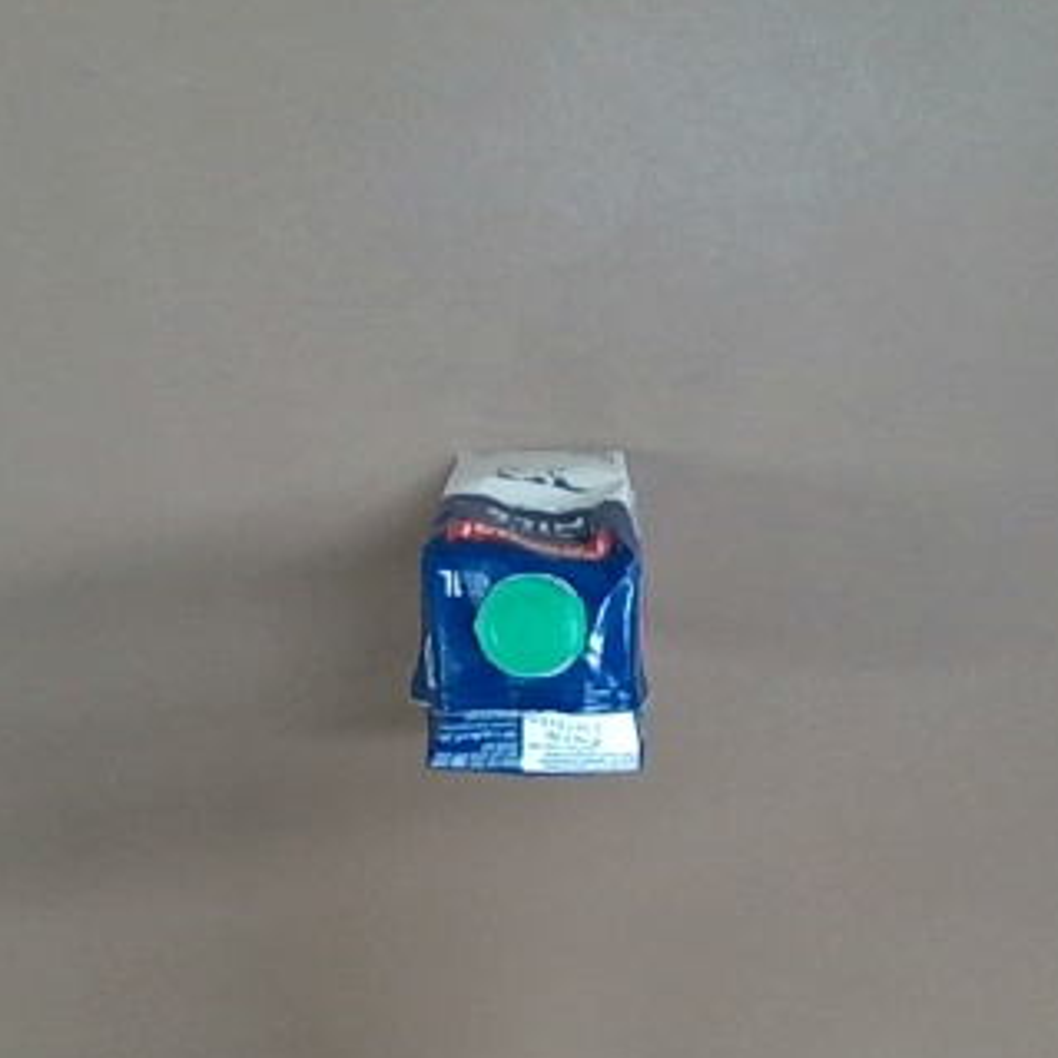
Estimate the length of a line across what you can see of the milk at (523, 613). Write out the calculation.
Physical size ≈ 6.8 cm
Endpoints: (422, 613), (638, 613)
Apparent size = 638 - 422 = 216 px
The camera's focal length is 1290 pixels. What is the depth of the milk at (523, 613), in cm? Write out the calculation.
Depth = focal length · physical size / apparent size = 1290 · 6.8 / 216 = 40.6 cm
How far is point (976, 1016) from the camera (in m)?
0.662
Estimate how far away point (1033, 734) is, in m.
0.617
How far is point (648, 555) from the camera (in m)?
0.592
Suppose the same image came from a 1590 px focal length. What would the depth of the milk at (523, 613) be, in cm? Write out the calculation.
Depth = focal length · physical size / apparent size = 1590 · 6.8 / 216 = 50.1 cm
